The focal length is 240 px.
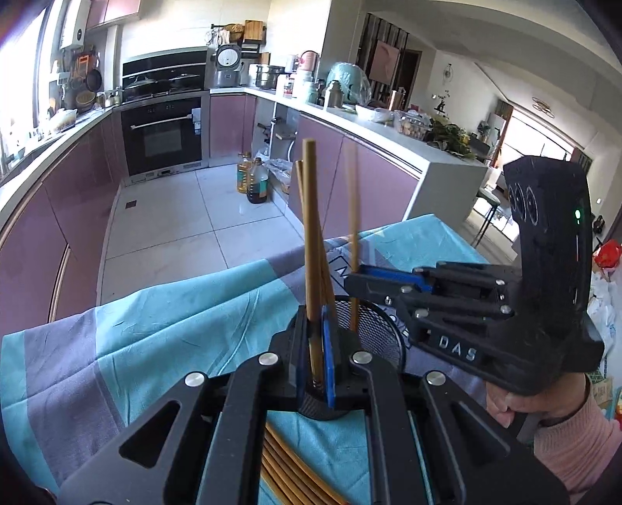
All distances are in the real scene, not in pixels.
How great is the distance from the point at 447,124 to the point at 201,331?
3.847 ft

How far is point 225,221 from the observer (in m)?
1.499

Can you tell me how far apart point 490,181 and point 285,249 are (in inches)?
167.69

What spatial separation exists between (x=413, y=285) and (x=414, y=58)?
4.378 m

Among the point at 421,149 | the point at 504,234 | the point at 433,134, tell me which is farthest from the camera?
the point at 504,234

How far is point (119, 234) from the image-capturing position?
121.8 cm

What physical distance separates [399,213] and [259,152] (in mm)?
1415

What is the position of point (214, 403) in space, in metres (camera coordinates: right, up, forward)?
(-0.032, -0.050, 0.062)

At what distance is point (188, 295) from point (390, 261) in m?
0.296

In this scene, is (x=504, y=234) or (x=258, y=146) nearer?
(x=258, y=146)

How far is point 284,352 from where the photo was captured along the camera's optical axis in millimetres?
83

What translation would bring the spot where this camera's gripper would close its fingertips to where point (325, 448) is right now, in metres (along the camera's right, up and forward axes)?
(0.011, -0.146, 0.033)

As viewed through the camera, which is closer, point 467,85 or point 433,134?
point 433,134

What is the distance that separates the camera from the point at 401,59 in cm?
262.9

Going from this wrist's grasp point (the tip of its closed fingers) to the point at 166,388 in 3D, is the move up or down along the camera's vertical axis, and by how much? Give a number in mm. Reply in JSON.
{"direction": "down", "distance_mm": 99}

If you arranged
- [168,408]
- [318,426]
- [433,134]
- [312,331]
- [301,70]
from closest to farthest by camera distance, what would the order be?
[168,408] < [312,331] < [318,426] < [433,134] < [301,70]

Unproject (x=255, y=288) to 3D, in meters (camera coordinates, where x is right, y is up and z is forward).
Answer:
(-0.070, -0.045, 0.283)

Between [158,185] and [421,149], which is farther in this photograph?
[158,185]

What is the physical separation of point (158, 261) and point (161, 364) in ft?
3.941

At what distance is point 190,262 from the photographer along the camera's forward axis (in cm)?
119.2

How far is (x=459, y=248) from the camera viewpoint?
43.4 centimetres

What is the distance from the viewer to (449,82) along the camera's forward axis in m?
3.050

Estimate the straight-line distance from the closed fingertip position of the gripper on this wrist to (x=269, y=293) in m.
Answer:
0.161

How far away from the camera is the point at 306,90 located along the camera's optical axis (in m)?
1.195

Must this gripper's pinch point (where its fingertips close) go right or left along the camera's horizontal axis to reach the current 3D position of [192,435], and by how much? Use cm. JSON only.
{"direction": "left", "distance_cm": 3.2}

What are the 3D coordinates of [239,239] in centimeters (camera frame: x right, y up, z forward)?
(-44.1, 6.9, 139.5)

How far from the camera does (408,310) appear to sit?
0.414 feet
